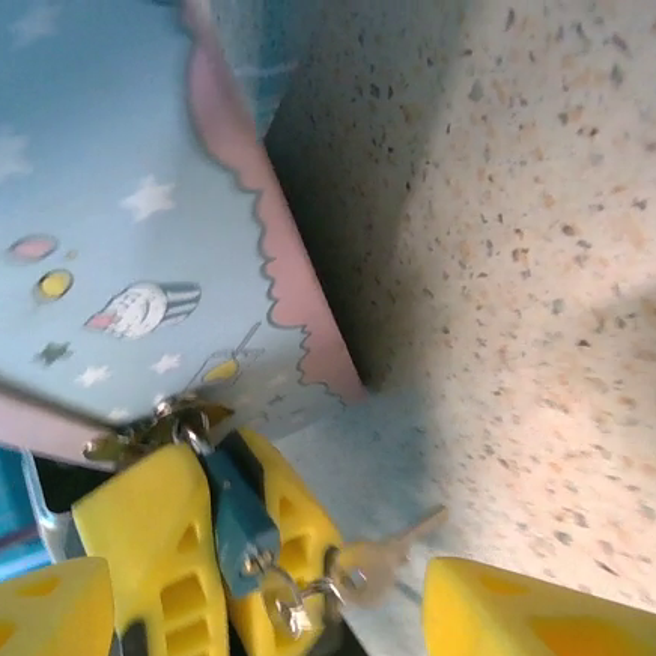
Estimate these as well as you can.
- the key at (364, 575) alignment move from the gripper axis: Right: 21 mm, then down: 21 mm.
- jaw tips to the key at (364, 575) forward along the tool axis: 22 mm.
